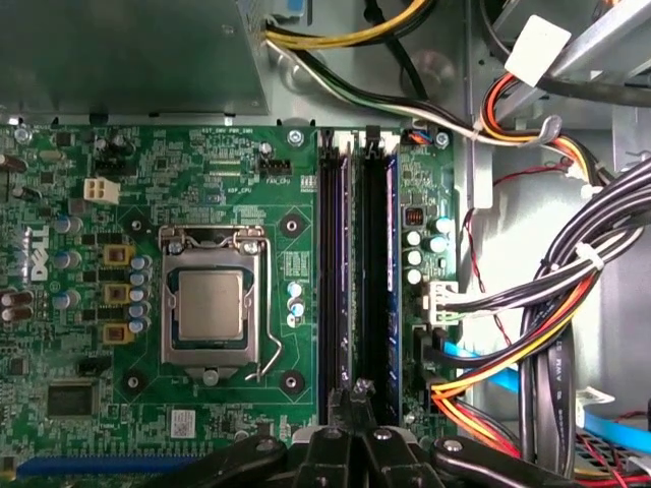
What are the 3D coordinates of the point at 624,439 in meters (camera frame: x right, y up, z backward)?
(0.116, -0.074, -0.155)

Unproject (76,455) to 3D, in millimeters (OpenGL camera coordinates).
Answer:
(-117, -98, -189)

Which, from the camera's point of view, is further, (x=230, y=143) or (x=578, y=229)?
(x=230, y=143)

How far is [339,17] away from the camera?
0.21 m

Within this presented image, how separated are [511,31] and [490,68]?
0.02 metres

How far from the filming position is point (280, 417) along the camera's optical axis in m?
0.19

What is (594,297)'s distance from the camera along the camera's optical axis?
21.9cm

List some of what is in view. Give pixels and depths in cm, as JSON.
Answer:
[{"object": "processor socket", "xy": [208, 306], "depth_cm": 18.9}]

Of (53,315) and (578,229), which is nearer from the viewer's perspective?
(578,229)

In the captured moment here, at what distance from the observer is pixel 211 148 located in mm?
199

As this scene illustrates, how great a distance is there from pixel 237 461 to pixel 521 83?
0.17 m

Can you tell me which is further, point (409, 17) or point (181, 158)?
point (181, 158)

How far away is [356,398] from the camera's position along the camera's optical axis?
145mm

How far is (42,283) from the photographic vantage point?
7.60 inches

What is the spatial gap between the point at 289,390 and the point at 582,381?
15.9 centimetres

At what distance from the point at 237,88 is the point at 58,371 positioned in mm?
158

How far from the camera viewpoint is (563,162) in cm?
21.5

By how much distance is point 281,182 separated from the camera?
19.9 cm
